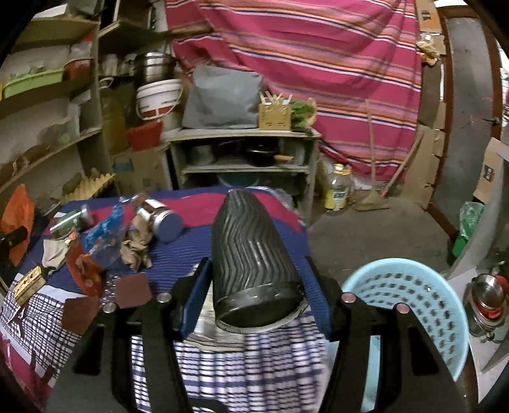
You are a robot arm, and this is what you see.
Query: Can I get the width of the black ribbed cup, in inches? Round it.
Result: 2
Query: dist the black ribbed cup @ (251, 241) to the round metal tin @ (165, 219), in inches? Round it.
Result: 10
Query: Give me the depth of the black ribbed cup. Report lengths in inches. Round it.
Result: 4
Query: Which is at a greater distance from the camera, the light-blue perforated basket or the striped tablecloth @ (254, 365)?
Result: light-blue perforated basket
